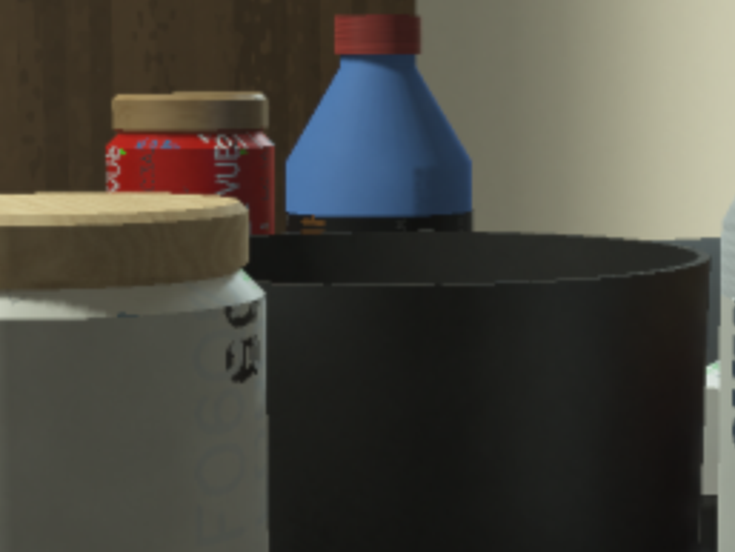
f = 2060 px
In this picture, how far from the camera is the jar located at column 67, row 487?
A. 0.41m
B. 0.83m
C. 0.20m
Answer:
A
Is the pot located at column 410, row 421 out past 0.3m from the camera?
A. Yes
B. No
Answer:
A
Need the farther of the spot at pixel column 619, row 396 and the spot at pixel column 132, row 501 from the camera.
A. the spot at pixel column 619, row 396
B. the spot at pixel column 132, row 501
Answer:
A
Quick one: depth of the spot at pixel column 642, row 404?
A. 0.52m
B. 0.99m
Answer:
A
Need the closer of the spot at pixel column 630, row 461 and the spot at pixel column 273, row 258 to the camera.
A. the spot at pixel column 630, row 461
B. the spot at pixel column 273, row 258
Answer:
A
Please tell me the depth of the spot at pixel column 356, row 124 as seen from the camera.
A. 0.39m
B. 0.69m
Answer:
B
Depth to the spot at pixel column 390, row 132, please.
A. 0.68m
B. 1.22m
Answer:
A
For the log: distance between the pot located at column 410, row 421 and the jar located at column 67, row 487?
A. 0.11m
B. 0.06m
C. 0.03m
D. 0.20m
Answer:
A
